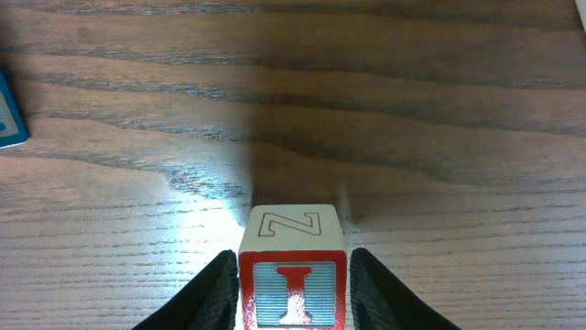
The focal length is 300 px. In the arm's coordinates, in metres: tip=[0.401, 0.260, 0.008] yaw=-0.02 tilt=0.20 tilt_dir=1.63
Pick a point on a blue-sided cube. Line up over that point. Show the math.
Blue-sided cube: at (16, 136)
Where the gripper would land: (289, 272)
Gap right in the image ≈ -0.092 m
Gap up in the image ≈ 0.041 m
Image right, in the arm's axes = (cos(yaw), sin(yaw)) = (cos(-0.02), sin(-0.02)) = (1.000, -0.020)
Image up, in the arm's axes = (-sin(yaw), cos(yaw)) = (0.020, 1.000)
Move = gap right × image right + gap up × image up = -0.092 × (1.000, -0.020) + 0.041 × (0.020, 1.000) = (-0.091, 0.043) m
Target = tip + move = (0.401, 0.260) + (-0.091, 0.043) = (0.310, 0.303) m
Length of the move = √((-0.091)² + 0.043²) = 0.101 m
Lined up before the move (within 0.02 m)? 0.101 ≥ 0.02, so no
